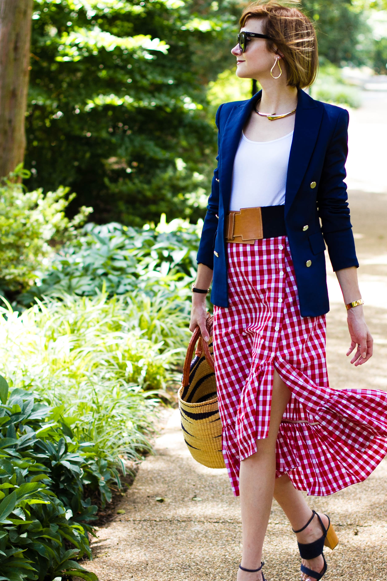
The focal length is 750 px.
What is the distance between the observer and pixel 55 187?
28.7 feet

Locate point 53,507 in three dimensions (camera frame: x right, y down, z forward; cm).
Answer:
(-51, 79, 272)

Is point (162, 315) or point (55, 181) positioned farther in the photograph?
point (55, 181)

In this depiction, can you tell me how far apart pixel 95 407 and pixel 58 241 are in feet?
13.3

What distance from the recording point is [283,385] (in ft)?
8.03

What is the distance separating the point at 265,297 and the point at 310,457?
0.58m

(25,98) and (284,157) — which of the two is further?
(25,98)

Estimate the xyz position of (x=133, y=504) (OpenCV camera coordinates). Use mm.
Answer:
(-275, 982, 3417)

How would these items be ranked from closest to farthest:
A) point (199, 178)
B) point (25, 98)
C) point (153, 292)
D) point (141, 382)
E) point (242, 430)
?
point (242, 430) < point (141, 382) < point (153, 292) < point (25, 98) < point (199, 178)

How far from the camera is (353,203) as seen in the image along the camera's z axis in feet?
37.1

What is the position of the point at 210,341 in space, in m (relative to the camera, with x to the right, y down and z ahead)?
(0.06, 0.19, 2.75)

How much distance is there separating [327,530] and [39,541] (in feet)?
3.40

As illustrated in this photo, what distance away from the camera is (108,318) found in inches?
192

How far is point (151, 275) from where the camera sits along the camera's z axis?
5743 millimetres

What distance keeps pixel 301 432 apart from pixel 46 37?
6.92 meters

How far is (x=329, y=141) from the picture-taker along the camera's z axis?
8.07 ft

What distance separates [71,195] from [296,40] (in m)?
4.58

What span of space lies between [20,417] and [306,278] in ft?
4.34

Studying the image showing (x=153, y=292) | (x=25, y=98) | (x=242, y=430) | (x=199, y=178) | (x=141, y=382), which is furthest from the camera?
(x=199, y=178)

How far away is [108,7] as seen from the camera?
26.6ft

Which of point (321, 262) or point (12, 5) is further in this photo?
point (12, 5)

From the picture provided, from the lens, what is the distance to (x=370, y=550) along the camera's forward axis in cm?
297

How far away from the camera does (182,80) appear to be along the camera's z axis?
869 centimetres
